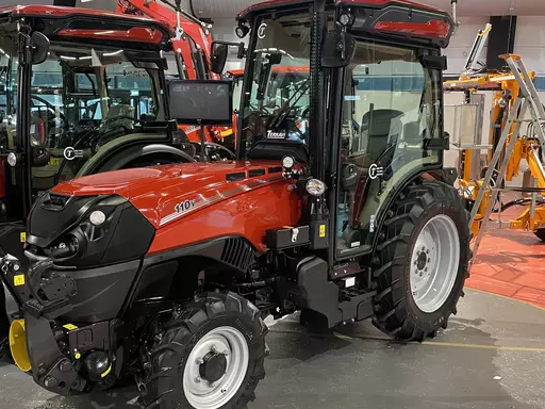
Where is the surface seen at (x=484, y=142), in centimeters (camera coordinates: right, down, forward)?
(374, -109, 1043)

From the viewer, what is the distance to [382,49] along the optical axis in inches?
148

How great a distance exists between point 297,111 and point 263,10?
0.67 m

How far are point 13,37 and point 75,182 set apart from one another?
194cm

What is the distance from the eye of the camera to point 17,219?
15.2ft

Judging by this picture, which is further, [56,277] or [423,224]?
[423,224]

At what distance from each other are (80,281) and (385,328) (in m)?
2.23

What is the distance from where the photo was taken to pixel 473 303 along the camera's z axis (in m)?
5.41

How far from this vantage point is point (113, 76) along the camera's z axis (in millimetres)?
5001

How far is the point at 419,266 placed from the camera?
4.41 meters

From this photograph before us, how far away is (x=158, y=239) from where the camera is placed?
298cm

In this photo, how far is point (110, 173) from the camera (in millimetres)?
3519

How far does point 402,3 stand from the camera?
12.1ft

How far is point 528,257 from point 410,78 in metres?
4.26

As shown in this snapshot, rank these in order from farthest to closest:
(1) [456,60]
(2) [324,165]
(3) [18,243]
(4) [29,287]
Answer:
(1) [456,60]
(3) [18,243]
(2) [324,165]
(4) [29,287]

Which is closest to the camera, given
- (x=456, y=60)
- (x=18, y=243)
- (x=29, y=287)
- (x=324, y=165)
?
(x=29, y=287)

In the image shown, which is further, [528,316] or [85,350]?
[528,316]

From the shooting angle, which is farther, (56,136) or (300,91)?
(56,136)

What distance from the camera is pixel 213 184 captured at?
10.6ft

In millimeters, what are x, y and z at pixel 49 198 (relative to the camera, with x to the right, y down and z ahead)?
(-1179, -29, 3151)

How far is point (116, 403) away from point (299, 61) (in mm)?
2270

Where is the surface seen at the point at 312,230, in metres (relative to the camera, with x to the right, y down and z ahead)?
(0.23, 0.15, 3.47)

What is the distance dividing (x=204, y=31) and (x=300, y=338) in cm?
438
